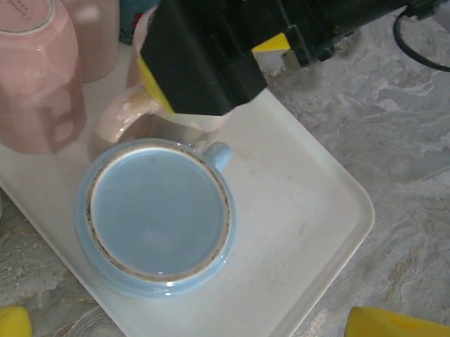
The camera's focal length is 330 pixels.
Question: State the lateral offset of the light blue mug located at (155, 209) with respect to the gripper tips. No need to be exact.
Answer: Left 2 centimeters

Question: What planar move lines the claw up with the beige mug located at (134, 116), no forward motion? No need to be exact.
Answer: Left 3 centimeters / up 3 centimeters

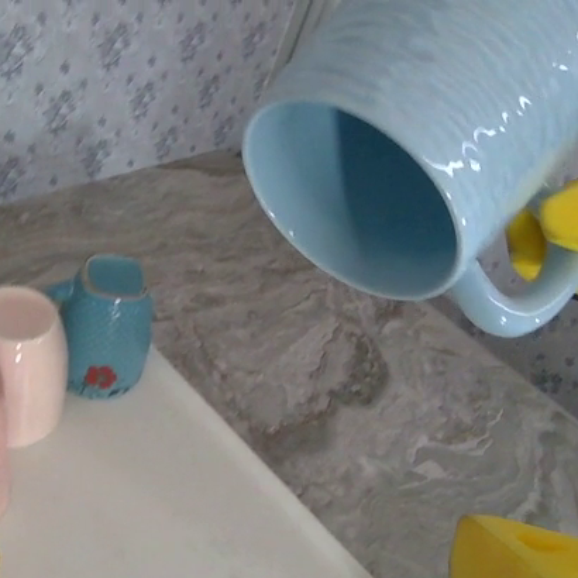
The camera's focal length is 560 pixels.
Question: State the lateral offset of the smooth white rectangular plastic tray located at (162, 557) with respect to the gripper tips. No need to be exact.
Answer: Left 4 centimeters

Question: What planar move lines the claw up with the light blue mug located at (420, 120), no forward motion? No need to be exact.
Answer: Right 5 centimeters / up 6 centimeters

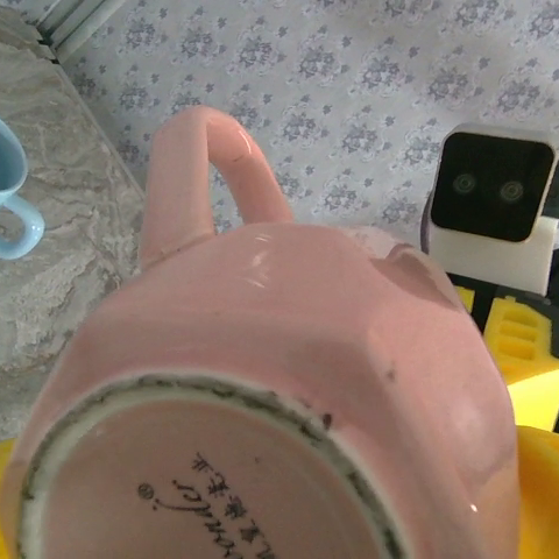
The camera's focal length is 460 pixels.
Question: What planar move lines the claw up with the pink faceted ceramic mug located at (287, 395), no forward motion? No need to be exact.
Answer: Left 0 centimeters / up 4 centimeters

